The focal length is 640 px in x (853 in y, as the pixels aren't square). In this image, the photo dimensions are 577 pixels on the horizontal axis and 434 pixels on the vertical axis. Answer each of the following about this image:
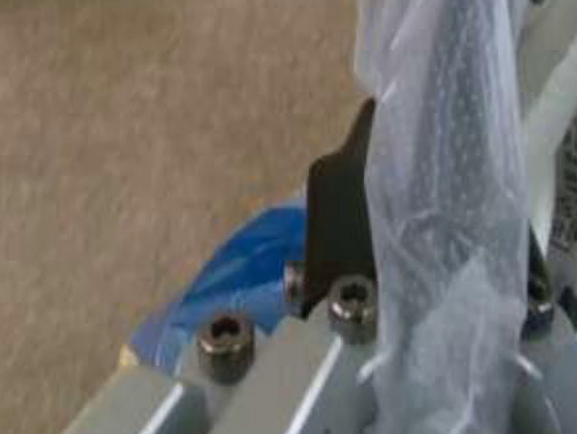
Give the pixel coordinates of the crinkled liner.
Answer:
(465, 105)

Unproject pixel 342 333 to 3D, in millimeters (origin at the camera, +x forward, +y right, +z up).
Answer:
(98, 8, -13)

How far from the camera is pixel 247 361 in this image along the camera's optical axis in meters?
0.098

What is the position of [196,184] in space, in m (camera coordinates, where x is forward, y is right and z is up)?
(0.496, -0.069, 0.019)

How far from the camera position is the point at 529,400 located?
3.85 inches

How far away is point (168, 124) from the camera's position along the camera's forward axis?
0.511 meters

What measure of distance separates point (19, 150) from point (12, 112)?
2.6cm

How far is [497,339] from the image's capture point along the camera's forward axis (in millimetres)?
98

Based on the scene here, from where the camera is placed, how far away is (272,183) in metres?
0.503

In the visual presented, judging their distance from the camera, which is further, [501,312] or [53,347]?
[53,347]

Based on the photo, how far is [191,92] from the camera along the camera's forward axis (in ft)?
1.713

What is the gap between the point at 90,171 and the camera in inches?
19.41

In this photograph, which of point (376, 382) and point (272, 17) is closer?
point (376, 382)

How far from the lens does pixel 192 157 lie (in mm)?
503

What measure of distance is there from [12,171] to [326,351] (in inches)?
17.73

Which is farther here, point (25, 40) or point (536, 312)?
point (25, 40)

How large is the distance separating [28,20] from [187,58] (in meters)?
0.130

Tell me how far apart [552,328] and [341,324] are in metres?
0.034
